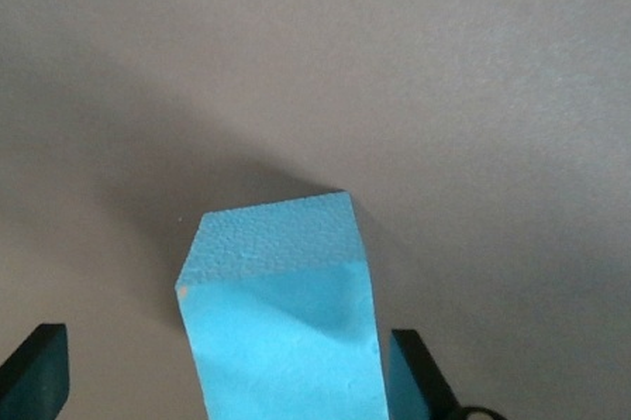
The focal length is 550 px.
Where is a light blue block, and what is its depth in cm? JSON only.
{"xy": [273, 285], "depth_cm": 15.5}
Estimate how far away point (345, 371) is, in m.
0.161
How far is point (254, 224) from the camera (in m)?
0.197
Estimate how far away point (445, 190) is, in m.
0.211
